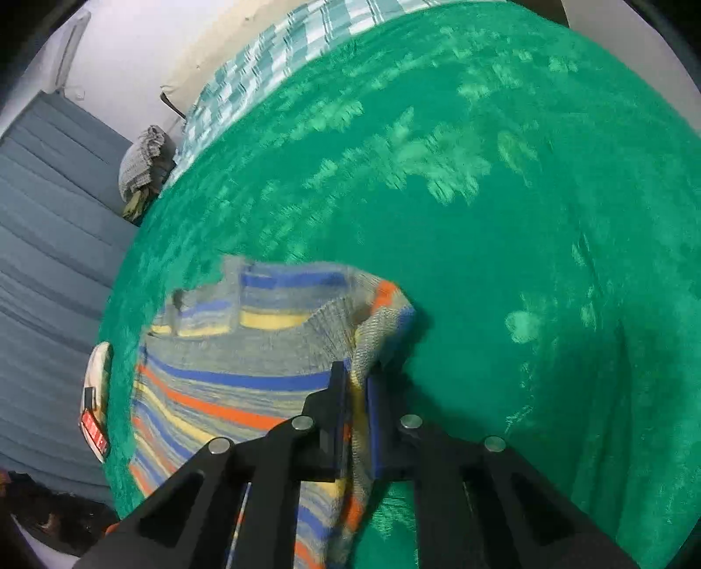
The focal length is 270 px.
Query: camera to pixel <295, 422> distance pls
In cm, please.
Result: 8
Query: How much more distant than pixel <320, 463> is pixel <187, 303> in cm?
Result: 20
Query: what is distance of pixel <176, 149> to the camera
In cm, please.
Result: 165
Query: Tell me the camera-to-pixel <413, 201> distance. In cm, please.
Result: 15
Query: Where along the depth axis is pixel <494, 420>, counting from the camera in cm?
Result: 9
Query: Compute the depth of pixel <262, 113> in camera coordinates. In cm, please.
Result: 47
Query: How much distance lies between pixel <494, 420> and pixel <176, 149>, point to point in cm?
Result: 255
